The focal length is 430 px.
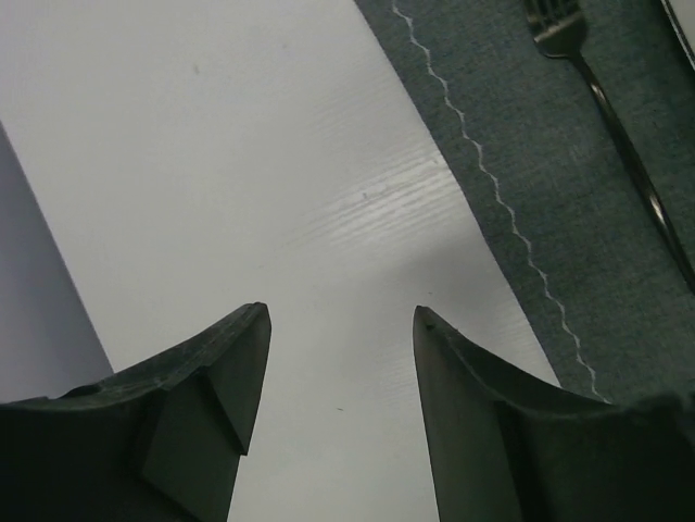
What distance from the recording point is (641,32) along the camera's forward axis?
0.23 meters

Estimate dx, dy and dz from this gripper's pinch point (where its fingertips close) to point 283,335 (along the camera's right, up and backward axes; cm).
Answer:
(-4.7, -3.7, -17.3)

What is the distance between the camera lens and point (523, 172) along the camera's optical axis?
0.849 ft

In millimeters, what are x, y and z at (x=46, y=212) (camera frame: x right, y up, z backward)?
(-272, 47, -374)

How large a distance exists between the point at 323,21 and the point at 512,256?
0.647 ft

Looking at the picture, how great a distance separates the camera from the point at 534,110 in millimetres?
252

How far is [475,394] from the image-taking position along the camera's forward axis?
77 millimetres

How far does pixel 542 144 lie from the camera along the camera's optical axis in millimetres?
254

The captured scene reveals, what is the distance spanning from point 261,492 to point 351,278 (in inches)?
7.89

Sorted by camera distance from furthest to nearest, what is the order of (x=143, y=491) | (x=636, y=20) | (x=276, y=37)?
(x=276, y=37)
(x=636, y=20)
(x=143, y=491)

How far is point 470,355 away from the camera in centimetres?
9.6

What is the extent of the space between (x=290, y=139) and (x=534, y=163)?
162mm

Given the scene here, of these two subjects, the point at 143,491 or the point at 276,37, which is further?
the point at 276,37

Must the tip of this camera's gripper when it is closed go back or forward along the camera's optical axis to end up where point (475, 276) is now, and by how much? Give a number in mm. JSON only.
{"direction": "forward", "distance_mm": 127}

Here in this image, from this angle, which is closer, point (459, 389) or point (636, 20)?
point (459, 389)

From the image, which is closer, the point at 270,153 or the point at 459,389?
the point at 459,389

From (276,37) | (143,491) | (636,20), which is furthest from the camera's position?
(276,37)

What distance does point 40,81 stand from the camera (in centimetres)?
35.5

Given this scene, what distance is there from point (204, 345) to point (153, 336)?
29.4 centimetres

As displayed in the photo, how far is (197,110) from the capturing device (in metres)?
0.32

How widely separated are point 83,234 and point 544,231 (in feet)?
1.20

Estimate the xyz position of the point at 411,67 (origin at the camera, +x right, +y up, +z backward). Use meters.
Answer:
(0.037, 0.124, -0.267)

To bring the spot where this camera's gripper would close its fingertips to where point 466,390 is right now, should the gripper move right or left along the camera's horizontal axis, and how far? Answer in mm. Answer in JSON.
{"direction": "right", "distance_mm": 25}

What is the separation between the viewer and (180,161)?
1.073ft

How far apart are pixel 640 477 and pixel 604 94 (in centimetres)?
26.4

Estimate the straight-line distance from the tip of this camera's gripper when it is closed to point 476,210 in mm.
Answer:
153

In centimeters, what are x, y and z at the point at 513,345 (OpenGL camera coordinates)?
(10.5, -5.2, -27.6)
